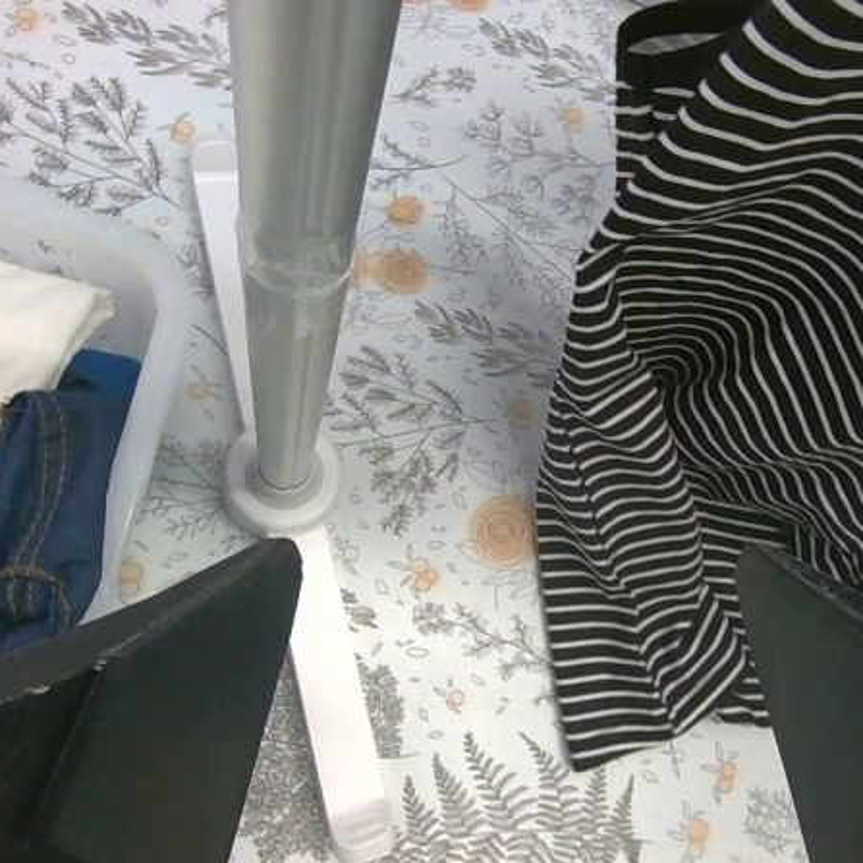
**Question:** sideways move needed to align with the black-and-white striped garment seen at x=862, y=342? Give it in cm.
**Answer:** 13.5 centimeters right

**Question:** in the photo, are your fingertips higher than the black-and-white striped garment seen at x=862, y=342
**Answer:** no

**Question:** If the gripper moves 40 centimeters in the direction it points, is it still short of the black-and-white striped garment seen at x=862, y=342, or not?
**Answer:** no

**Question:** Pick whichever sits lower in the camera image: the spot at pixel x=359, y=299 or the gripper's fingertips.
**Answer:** the gripper's fingertips

